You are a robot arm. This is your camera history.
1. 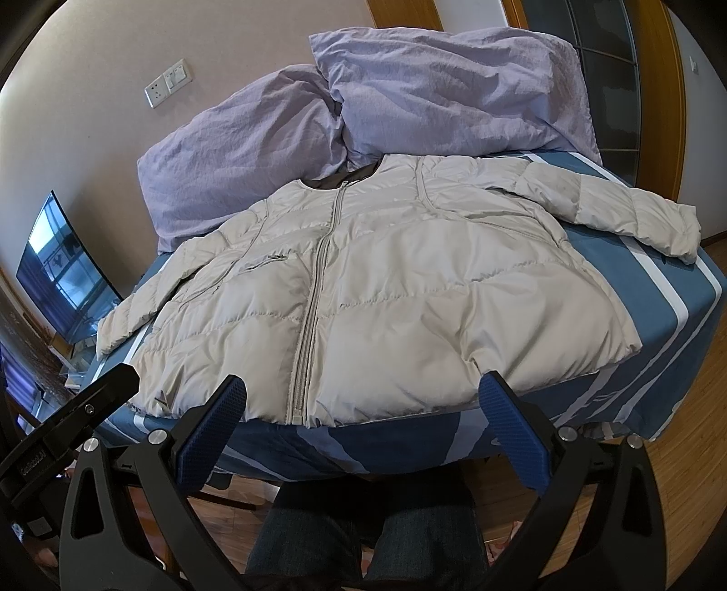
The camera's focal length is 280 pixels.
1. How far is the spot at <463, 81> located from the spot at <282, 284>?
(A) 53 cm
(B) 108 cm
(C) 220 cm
(A)
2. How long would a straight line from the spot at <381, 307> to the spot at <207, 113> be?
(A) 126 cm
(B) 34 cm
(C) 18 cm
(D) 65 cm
(D)
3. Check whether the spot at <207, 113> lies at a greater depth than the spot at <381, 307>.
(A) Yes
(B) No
(A)
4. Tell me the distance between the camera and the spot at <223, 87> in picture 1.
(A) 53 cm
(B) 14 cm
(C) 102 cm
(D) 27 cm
(A)
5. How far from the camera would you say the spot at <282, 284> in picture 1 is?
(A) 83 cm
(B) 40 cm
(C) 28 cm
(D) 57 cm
(C)
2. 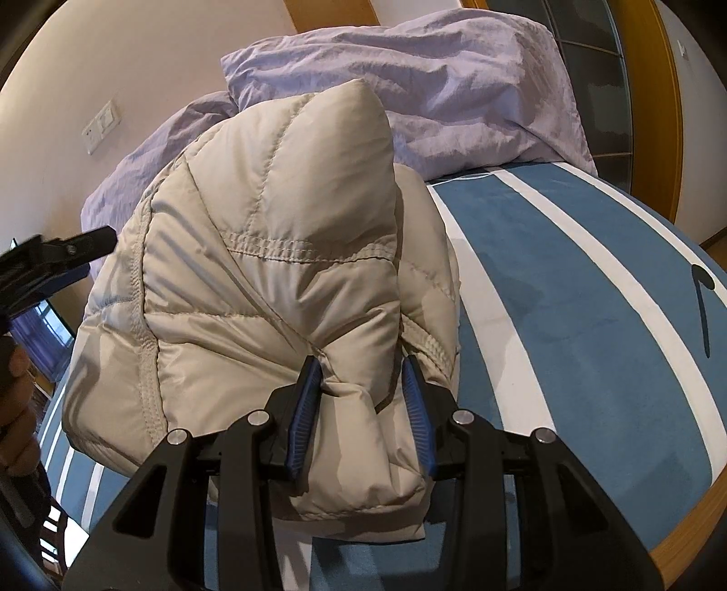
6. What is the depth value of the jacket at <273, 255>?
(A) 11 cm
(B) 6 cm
(A)
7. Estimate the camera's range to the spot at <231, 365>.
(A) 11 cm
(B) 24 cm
(A)
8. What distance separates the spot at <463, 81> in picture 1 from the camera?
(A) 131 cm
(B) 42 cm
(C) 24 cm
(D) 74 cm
(B)
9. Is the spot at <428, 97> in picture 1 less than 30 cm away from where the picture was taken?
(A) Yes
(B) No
(B)
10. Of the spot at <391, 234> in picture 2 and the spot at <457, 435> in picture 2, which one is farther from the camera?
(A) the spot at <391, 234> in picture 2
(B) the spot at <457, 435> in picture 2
(A)
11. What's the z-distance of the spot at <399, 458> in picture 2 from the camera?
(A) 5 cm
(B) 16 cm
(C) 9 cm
(C)
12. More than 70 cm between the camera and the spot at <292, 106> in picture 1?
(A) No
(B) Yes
(A)
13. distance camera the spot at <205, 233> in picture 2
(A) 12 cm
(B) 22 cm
(A)
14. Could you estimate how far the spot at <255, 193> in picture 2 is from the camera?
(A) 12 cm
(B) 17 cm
(A)
